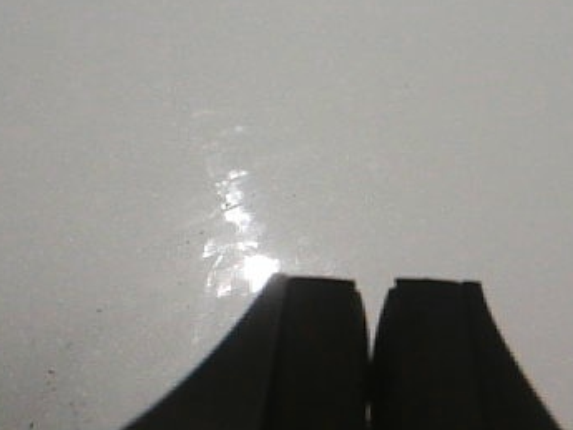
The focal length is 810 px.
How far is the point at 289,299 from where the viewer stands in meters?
0.11

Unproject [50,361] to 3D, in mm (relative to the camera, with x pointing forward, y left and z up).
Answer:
(339, 92, -57)

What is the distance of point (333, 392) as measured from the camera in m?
0.09

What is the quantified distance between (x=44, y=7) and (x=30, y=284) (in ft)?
0.56

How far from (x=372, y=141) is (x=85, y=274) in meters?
0.14

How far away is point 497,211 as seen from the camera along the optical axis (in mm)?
374

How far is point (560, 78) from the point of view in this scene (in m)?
0.42

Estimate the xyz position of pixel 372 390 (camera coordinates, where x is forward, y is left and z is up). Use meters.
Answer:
(0.100, -0.010, -0.021)

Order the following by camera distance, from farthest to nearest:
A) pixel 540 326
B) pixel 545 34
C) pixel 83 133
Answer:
1. pixel 545 34
2. pixel 83 133
3. pixel 540 326

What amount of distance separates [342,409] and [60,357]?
272 millimetres

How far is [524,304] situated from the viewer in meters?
0.35

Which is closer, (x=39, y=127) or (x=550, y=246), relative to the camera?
(x=550, y=246)

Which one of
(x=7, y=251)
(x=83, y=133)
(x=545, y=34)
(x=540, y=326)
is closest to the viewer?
(x=540, y=326)

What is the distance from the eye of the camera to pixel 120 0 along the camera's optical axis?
455 mm

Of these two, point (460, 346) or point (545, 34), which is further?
point (545, 34)

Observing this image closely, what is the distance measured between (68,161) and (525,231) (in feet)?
0.70

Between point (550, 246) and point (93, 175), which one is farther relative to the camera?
point (93, 175)

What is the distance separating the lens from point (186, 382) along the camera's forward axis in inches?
3.59

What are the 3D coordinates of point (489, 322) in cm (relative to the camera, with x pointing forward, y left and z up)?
(10.5, -2.6, -1.4)

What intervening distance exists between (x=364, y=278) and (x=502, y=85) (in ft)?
0.46

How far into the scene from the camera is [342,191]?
0.38 meters

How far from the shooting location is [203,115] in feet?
1.34
